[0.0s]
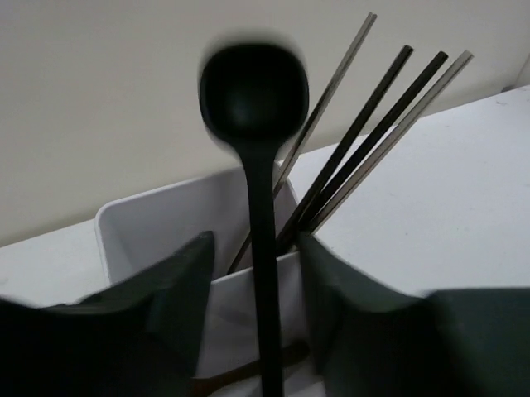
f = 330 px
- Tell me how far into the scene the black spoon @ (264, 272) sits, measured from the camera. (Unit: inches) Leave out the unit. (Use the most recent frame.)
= 5.3
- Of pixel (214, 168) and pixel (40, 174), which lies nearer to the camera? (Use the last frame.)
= pixel (40, 174)
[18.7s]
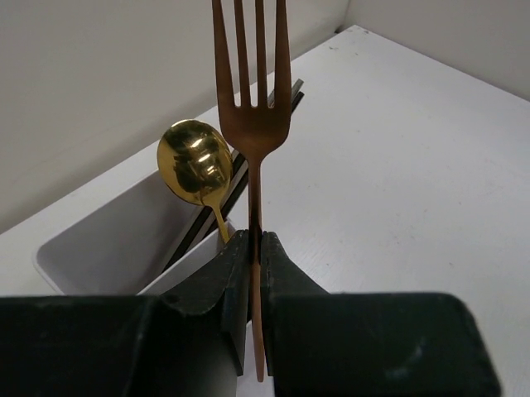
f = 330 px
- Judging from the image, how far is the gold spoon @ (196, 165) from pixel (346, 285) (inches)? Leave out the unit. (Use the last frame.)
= 7.9
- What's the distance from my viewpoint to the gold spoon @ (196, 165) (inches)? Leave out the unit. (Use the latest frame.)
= 6.7
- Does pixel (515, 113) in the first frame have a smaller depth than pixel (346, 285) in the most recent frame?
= no
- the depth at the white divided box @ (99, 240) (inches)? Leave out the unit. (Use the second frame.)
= 7.5
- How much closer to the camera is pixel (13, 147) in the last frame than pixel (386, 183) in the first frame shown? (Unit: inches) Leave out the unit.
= 3.3
